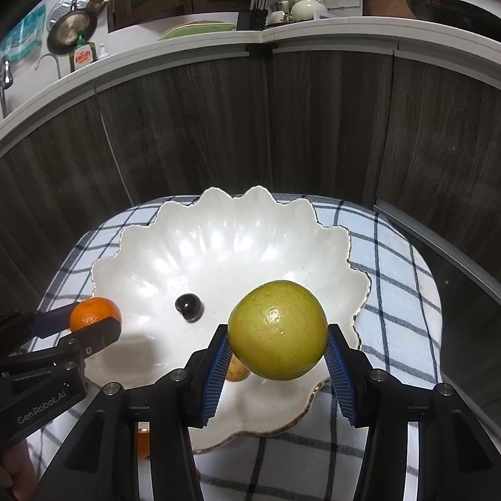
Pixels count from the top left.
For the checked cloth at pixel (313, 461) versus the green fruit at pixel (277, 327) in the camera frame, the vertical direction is down.
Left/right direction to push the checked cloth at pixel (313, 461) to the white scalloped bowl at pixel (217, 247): left.
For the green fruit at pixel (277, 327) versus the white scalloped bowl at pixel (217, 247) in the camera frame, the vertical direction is down.
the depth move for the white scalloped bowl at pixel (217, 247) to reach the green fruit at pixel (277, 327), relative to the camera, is closer
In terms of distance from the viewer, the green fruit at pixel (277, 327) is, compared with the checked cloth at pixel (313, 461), closer.
